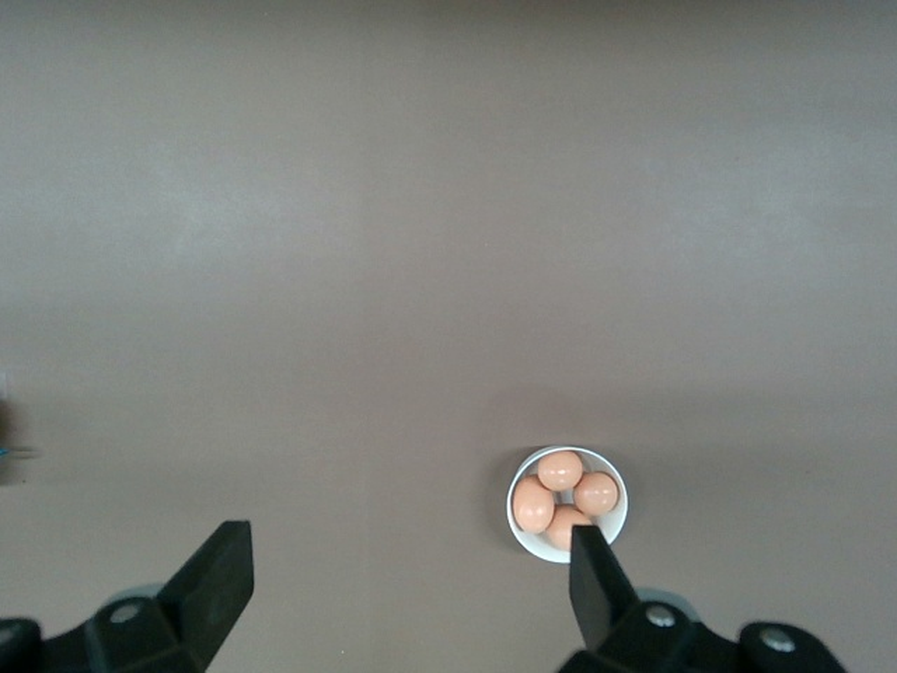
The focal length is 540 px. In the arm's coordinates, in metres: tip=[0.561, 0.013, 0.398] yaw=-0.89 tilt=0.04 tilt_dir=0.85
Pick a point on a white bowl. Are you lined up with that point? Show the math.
White bowl: pixel (596, 463)
Spot straight below the gripper: (440, 365)
Offset right in the image ≈ 0.158 m
Offset up in the image ≈ -0.099 m
Image right, in the arm's axes = (cos(yaw), sin(yaw)) = (cos(-0.89), sin(-0.89)) = (0.629, -0.777)
Image up, in the arm's axes = (-sin(yaw), cos(yaw)) = (0.777, 0.629)
Move = offset right × image right + offset up × image up = 0.158 × (0.629, -0.777) + (-0.099) × (0.777, 0.629) = (0.022, -0.185) m
Goal = tip + move = (0.561, 0.013) + (0.022, -0.185) = (0.583, -0.172) m
Length of the move = √(0.022² + (-0.185)²) = 0.186 m
Lined up (within 0.02 m)? 0.186 ≥ 0.02, so no
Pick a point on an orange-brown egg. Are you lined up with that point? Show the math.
Orange-brown egg: pixel (596, 494)
Spot straight below the gripper: (440, 365)
Offset right in the image ≈ 0.152 m
Offset up in the image ≈ -0.123 m
Image right, in the arm's axes = (cos(yaw), sin(yaw)) = (cos(-0.89), sin(-0.89)) = (0.629, -0.777)
Image up, in the arm's axes = (-sin(yaw), cos(yaw)) = (0.777, 0.629)
Move = offset right × image right + offset up × image up = 0.152 × (0.629, -0.777) + (-0.123) × (0.777, 0.629) = (0.000, -0.195) m
Goal = tip + move = (0.561, 0.013) + (0.000, -0.195) = (0.561, -0.182) m
Length of the move = √(0.000² + (-0.195)²) = 0.195 m
Lined up (within 0.02 m)? 0.195 ≥ 0.02, so no
